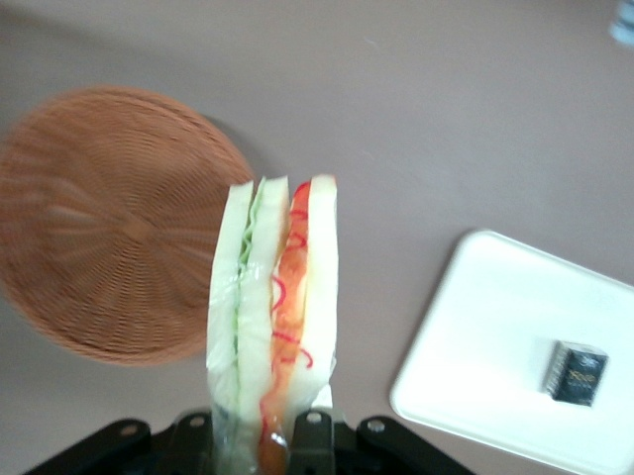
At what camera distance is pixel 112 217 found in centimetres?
42.8

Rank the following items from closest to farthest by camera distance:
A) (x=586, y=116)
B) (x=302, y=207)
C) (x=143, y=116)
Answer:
(x=302, y=207) < (x=143, y=116) < (x=586, y=116)

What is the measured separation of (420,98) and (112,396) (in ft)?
1.70

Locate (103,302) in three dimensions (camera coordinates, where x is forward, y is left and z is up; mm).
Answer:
(433, 245, -68)

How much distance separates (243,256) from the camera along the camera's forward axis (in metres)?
0.13

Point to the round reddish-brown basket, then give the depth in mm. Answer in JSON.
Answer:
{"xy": [115, 224], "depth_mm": 429}

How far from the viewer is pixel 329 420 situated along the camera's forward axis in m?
0.11

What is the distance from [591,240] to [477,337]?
7.30 inches

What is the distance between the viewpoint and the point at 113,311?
0.43m

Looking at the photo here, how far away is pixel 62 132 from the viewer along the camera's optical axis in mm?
393

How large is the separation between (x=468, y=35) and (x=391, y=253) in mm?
262

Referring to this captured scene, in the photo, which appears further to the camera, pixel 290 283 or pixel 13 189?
pixel 13 189

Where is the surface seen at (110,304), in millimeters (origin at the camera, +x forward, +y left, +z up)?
(434, 238, -70)

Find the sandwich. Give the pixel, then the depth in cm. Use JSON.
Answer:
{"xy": [271, 317], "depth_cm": 12.0}

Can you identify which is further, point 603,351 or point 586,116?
point 603,351

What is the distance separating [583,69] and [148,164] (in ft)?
1.66

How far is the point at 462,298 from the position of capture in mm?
478

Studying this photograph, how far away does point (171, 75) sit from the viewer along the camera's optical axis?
0.42m

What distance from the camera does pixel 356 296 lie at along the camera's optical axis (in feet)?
1.55
